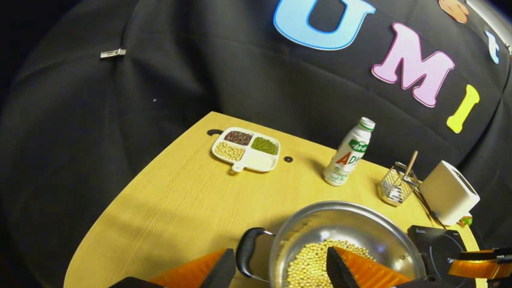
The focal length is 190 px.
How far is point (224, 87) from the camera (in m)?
0.57
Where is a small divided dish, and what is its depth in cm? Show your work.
Location: (256, 159)
Edge pixels: (215, 142), (277, 161)
Apparent span = √((277 - 215)² + (161 - 142)²) = 65 px
Real span ≈ 16.2 cm
Depth = focal length · real span / apparent span = 190 · 16.2 / 65 = 47.4 cm
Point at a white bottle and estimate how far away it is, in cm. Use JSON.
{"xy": [349, 155], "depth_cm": 42.7}
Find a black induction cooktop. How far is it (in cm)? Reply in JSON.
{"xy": [429, 242], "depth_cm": 30.2}
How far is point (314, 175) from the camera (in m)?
0.49
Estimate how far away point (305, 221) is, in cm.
28.9
